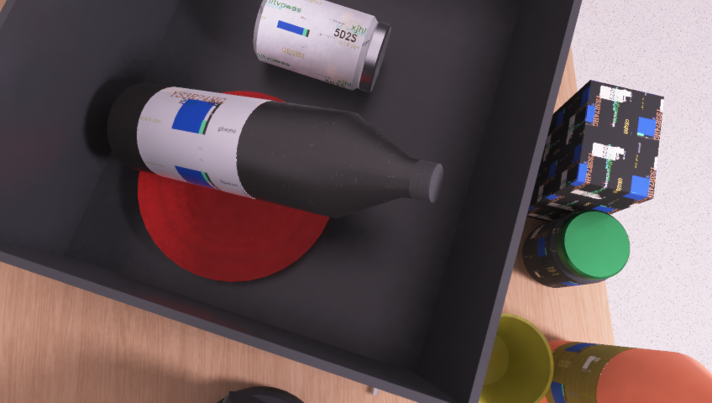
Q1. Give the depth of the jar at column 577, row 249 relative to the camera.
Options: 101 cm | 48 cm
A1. 48 cm

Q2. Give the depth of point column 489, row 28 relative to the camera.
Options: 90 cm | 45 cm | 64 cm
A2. 64 cm

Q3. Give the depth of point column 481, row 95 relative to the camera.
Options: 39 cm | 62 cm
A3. 62 cm

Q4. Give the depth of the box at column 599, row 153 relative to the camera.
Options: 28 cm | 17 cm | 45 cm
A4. 45 cm

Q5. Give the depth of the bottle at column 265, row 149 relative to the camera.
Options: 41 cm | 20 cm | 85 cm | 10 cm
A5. 41 cm

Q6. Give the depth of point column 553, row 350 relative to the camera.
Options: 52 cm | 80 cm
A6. 52 cm

